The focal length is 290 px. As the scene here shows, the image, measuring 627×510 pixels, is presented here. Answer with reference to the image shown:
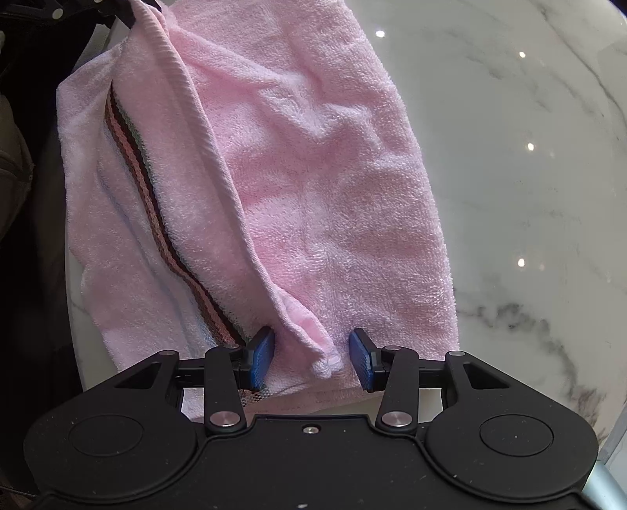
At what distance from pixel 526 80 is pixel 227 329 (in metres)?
0.243

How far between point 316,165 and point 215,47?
0.328 ft

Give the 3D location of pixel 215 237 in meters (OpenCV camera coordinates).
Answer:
(-0.047, -0.013, 0.136)

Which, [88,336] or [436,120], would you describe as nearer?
[436,120]

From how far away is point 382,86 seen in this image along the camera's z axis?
0.120m

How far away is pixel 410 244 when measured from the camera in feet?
0.419

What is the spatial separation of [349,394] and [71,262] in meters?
0.258

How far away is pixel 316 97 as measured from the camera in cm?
13.0

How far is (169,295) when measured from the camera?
153mm

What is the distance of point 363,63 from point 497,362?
0.189 meters

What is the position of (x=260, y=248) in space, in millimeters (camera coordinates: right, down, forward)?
(-25, -7, 139)

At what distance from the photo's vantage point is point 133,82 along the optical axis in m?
0.118

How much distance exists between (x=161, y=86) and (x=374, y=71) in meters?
0.109

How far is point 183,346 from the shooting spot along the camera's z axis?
0.512 feet

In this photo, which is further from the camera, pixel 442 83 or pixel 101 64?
pixel 101 64

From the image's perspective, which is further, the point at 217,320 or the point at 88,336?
the point at 88,336

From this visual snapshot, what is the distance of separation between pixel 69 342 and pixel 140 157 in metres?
0.236

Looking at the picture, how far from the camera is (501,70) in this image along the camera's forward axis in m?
0.127

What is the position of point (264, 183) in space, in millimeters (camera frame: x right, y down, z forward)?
(-24, -39, 140)

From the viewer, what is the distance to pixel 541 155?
0.132 metres

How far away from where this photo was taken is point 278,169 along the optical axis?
0.139 metres
